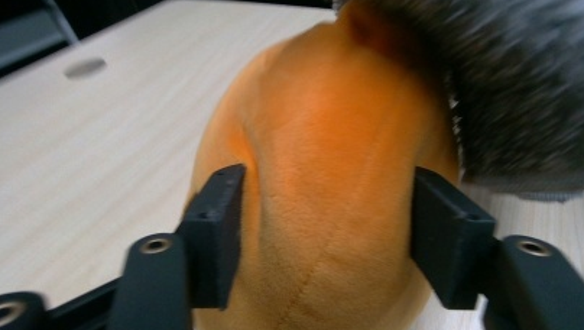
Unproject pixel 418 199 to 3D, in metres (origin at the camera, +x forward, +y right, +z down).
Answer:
(0.086, 0.035, 0.009)

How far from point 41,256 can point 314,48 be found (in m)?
0.222

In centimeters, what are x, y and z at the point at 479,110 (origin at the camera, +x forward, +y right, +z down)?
(10.7, 6.5, -1.9)

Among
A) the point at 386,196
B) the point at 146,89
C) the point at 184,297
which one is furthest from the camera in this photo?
the point at 146,89

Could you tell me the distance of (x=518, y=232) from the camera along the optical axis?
0.180m

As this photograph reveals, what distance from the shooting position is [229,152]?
9.7 centimetres

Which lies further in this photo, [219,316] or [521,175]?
[521,175]

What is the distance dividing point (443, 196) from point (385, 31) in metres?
0.053

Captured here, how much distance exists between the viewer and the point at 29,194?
0.246 metres

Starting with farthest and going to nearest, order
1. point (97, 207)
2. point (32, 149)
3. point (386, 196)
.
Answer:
point (32, 149), point (97, 207), point (386, 196)

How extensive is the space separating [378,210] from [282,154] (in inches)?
1.20

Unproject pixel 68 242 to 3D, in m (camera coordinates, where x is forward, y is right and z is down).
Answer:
(0.209, -0.149, 0.052)

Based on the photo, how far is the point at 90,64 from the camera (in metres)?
0.407

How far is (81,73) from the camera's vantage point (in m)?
0.391

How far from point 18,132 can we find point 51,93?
0.238ft

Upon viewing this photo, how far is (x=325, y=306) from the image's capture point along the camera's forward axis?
0.078m

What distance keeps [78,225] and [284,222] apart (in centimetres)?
20.5

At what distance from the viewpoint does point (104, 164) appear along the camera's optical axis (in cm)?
26.3

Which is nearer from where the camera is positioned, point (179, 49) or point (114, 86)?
point (114, 86)

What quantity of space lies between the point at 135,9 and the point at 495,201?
64.50 inches

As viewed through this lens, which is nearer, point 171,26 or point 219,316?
point 219,316

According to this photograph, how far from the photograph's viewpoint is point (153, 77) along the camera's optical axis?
362mm

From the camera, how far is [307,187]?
8.3cm
